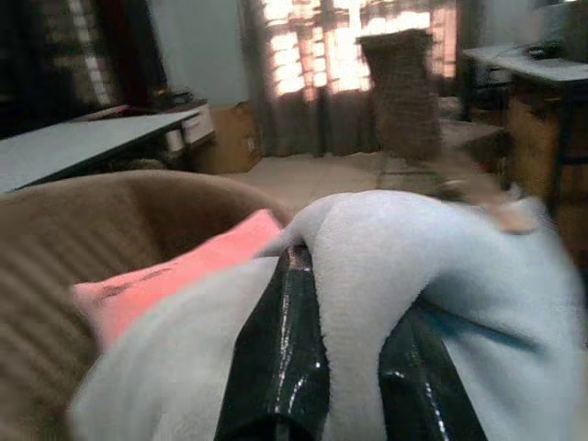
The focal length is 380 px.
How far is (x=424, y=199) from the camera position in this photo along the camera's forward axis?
9.0cm

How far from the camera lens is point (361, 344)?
61 millimetres

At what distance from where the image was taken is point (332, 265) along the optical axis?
7.0cm

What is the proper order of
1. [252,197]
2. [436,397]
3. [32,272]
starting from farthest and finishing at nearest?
[252,197] → [32,272] → [436,397]

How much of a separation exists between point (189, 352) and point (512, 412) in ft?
0.27

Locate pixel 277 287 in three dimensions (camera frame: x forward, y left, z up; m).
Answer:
(0.071, 0.004, -0.013)

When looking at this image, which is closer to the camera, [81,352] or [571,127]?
[81,352]

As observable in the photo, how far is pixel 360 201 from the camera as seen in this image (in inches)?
3.16

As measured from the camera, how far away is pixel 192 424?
83 mm

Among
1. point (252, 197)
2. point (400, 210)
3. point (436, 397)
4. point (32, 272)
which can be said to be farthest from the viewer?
point (252, 197)

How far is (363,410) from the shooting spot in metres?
0.06

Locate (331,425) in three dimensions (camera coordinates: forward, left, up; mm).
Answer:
(60, -6, -33)

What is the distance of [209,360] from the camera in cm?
9.4

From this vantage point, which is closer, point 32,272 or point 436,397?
point 436,397

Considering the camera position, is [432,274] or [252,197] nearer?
[432,274]

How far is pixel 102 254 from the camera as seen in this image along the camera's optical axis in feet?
2.29

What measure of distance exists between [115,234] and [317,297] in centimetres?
75.0

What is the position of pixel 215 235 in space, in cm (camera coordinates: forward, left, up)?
(78.8, 17.0, -3.5)

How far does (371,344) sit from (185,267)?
0.64 metres

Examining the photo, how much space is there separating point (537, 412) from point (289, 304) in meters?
0.07

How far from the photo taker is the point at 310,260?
0.08 m

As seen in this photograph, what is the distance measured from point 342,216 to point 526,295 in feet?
0.18
